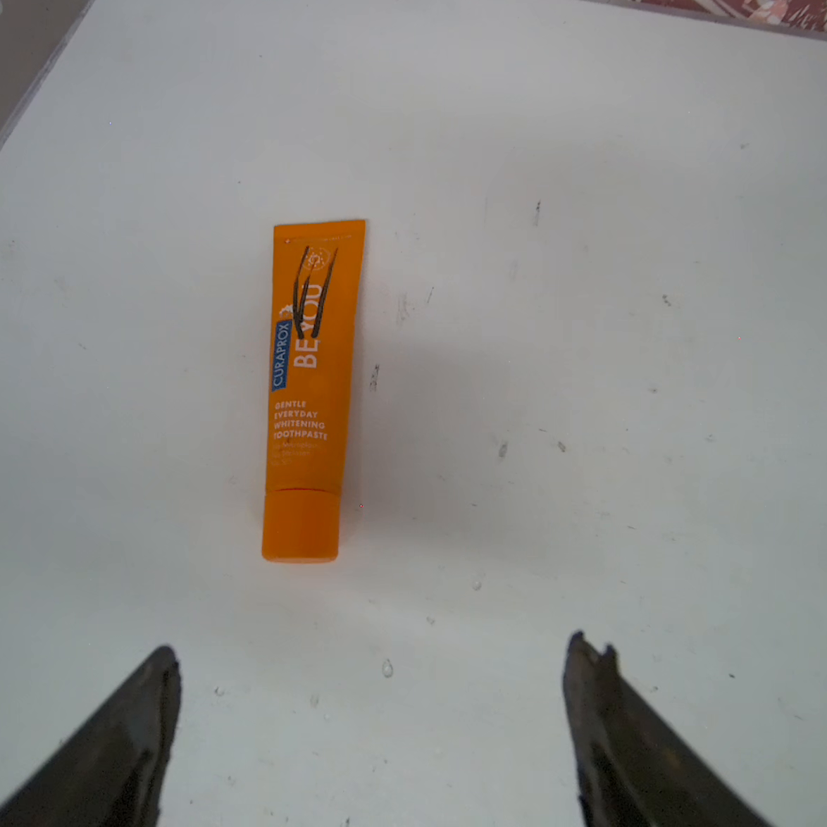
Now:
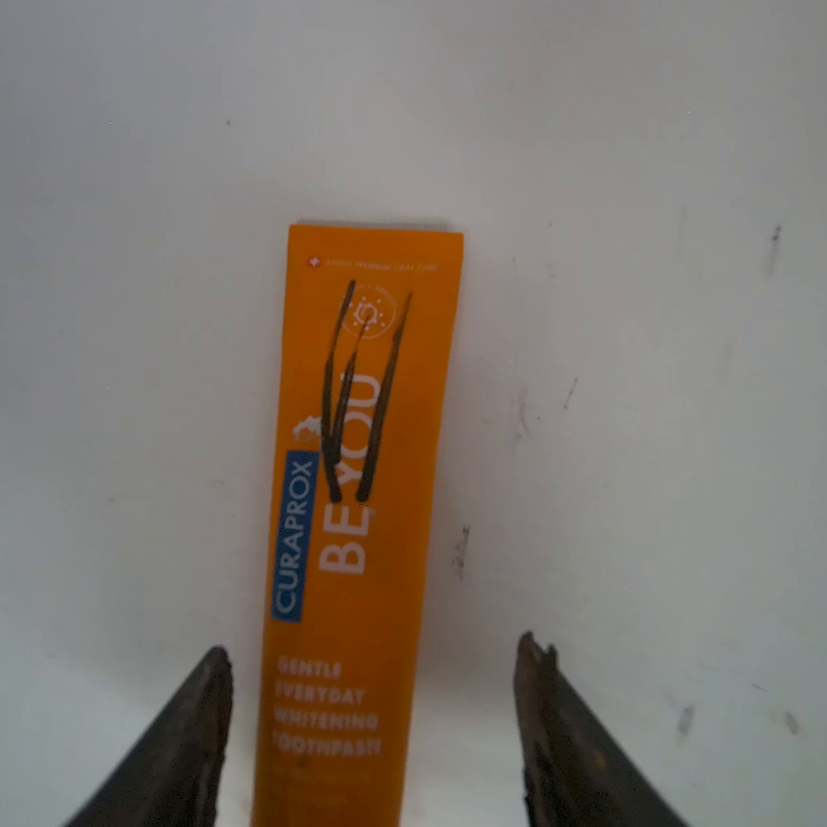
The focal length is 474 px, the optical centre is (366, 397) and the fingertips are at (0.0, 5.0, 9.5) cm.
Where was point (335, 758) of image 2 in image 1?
[304, 437]
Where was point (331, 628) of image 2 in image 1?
[300, 389]
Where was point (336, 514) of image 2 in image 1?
[301, 343]
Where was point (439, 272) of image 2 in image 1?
[353, 238]
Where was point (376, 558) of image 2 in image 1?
[322, 361]
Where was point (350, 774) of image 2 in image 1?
[312, 444]
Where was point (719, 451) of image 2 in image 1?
[512, 313]
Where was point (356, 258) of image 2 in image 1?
[309, 237]
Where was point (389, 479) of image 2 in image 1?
[328, 328]
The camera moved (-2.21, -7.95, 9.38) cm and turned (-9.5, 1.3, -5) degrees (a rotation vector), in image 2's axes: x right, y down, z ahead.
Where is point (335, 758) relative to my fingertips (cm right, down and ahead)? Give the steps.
Match in image 1: (304, 437)
Lens distortion: small
Without the rotation = (304, 437) rotated by (9.5, -1.3, 5) degrees = (293, 352)
Parallax in y = 352 − 758 = -406 px
Pixels from centre = 352 − 397 = -45 px
Depth = (focal length × move down − pixels from centre × move ahead) / parallax = (474 × (-7.95) − (-45) × 9.38) / (-406) = (-3768.3 − (-422.1)) / (-406) = -3346.2 / (-406) = 8.2 cm
Right of the camera ≈ -0.5 cm
Down from the camera ≈ 5.9 cm
Offset = (right, down, depth) − fingertips = (-0.5, 5.9, 8.2) − (0.0, 5.0, 9.5) = (-0.5, 0.9, -1.3) cm
Between the fingers? yes
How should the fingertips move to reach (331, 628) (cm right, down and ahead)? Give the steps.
Match in image 1: (300, 389)
Lens distortion: small
Without the rotation = (300, 389) rotated by (9.5, -1.3, 5) degrees = (292, 303)
Parallax in y = 303 − 628 = -325 px
Pixels from centre = 303 − 397 = -94 px
Depth = (focal length × move down − pixels from centre × move ahead) / parallax = (474 × (-7.95) − (-94) × 9.38) / (-325) = (-3768.3 − (-881.72)) / (-325) = -2886.58 / (-325) = 8.9 cm
Right of the camera ≈ -0.7 cm
Down from the camera ≈ 4.1 cm
Offset = (right, down, depth) − fingertips = (-0.7, 4.1, 8.9) − (0.0, 5.0, 9.5) = (-0.7, -0.9, -0.6) cm
Between the fingers? maybe
